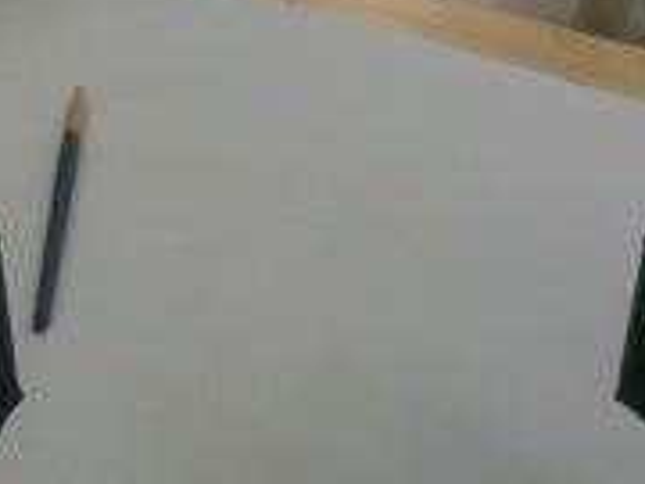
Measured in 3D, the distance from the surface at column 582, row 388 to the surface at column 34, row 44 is 31.0 cm.
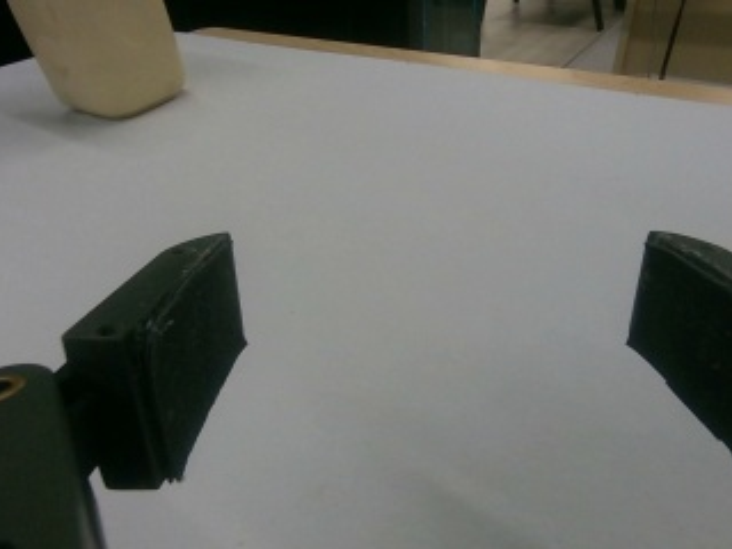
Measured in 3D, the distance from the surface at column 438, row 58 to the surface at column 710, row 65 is 116.6 cm.
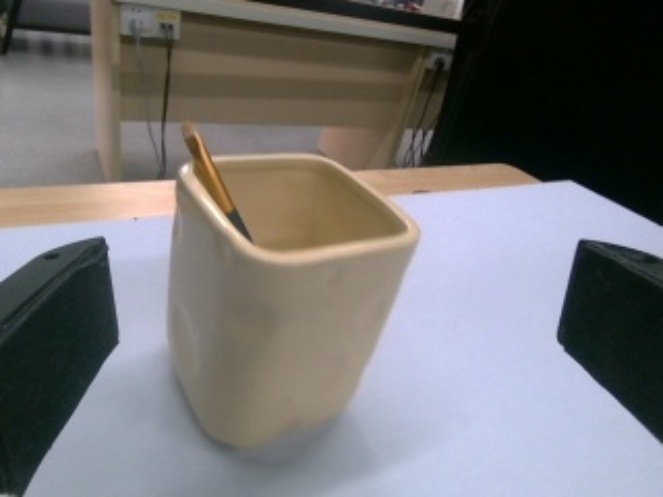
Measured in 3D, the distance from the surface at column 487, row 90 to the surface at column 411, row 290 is 129.2 cm.
